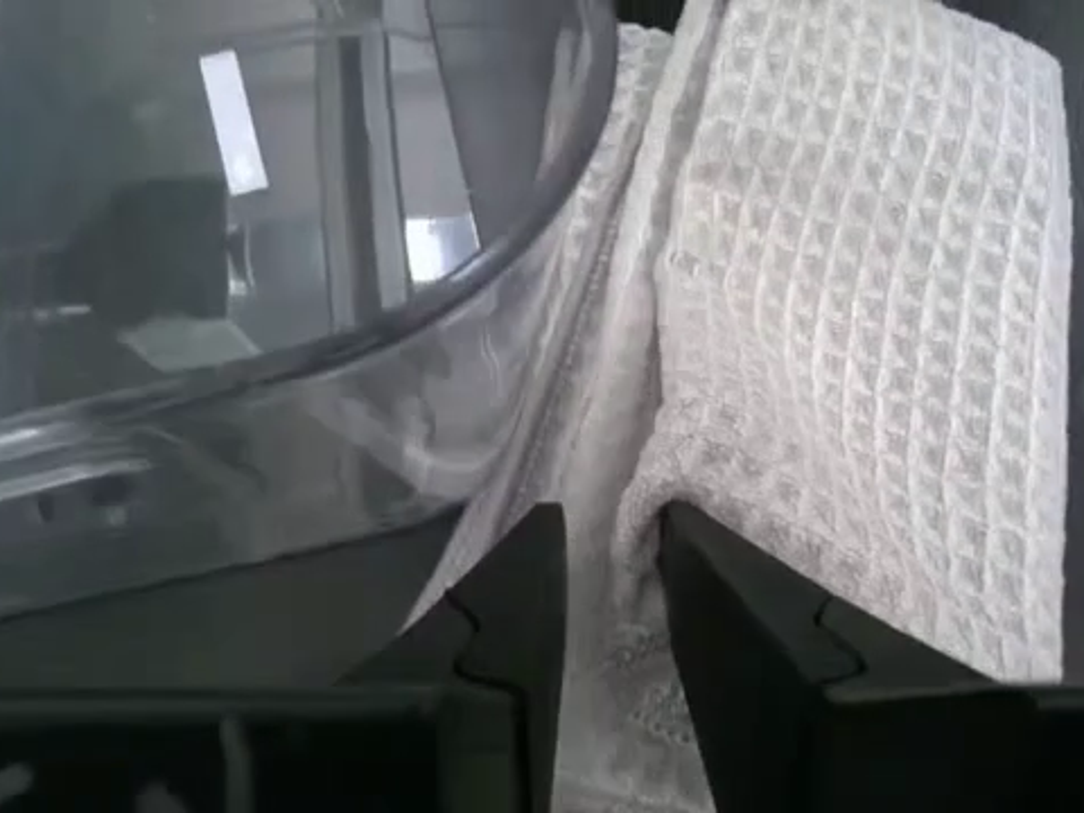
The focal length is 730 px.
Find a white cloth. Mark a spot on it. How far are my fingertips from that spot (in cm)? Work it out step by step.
Where the fingertips would meet: pixel (618, 542), depth ≈ 11.0 cm
White cloth: pixel (811, 380), depth ≈ 13.7 cm
Ahead = object depth - fingertip depth = 13.7 - 11.0 = 2.7 cm
Right of the fingertips ≈ 3.9 cm
Down from the fingertips ≈ -2.5 cm
Distance = √(ahead² + right² + down²) = √(2.7² + 3.9² + (-2.5)²) = 5.4 cm
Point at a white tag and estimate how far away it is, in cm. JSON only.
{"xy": [231, 111], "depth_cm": 18.7}
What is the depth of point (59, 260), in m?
0.17
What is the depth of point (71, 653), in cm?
14.5
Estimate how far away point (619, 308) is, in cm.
14.4
